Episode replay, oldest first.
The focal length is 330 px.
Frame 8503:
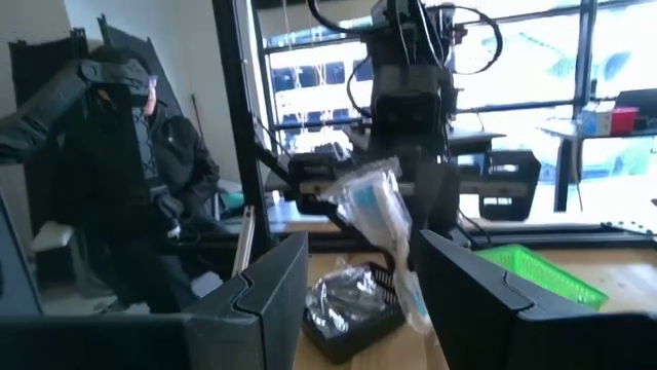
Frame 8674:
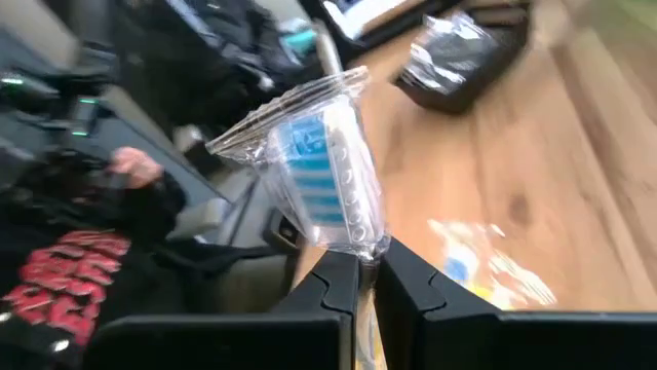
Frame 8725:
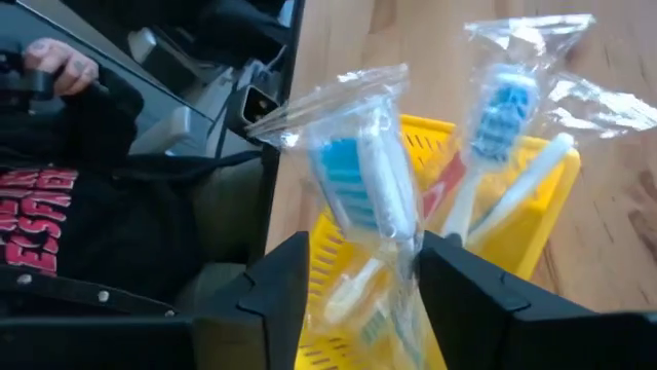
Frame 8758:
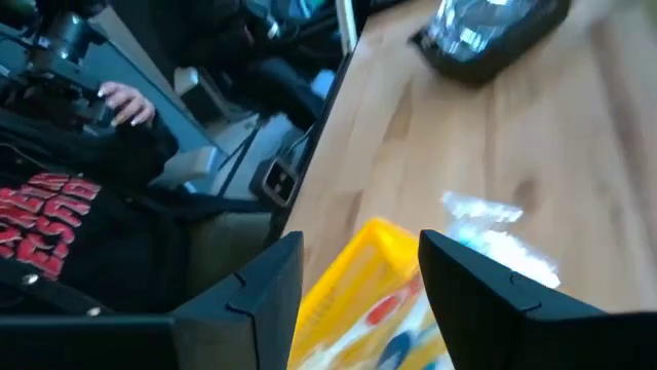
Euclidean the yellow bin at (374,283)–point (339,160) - 0.6 ft
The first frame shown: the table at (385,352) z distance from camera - 1.3 ft
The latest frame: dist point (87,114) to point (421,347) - 1.6 ft
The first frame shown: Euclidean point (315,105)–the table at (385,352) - 10.6 ft
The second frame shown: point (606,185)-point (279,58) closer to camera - point (606,185)
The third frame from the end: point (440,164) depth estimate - 1.2 ft
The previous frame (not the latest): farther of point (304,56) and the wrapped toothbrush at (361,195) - point (304,56)
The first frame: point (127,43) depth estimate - 7.8 ft
